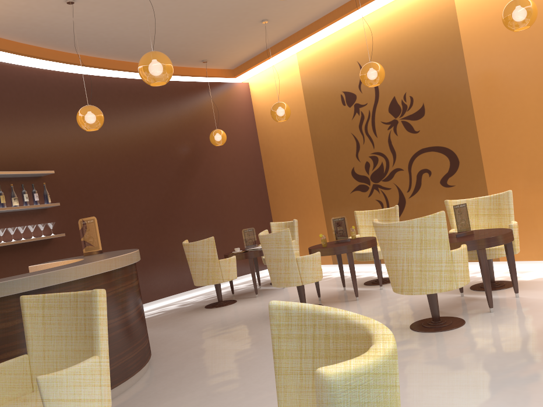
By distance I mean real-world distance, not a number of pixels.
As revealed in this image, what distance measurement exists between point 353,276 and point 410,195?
198 centimetres

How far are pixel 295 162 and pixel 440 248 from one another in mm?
5470

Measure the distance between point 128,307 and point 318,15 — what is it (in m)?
5.36

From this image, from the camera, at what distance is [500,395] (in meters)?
2.96

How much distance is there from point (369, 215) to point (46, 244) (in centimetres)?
453

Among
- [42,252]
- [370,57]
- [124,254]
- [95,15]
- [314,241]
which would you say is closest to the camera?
[124,254]

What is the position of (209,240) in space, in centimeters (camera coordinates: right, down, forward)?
(-86, 51, 718)

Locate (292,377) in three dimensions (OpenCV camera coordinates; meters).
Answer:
(0.06, 0.49, 1.45)

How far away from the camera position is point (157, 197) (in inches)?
343

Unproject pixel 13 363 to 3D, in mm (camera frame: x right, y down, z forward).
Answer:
(-1483, 922, 2974)

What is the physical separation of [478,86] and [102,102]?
218 inches

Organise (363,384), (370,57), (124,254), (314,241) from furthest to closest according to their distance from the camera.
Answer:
(314,241), (370,57), (124,254), (363,384)

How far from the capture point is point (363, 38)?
7.85 m

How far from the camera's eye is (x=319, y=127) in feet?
29.1

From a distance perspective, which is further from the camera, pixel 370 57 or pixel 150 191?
pixel 150 191

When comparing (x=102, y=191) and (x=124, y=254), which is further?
(x=102, y=191)

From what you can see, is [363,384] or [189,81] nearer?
[363,384]

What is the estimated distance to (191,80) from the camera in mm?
9679

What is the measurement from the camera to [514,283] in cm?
505

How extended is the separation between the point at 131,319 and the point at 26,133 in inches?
153

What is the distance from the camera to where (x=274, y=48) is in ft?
29.0

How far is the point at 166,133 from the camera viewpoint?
9002 mm

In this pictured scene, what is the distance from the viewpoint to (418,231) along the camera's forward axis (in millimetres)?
4231
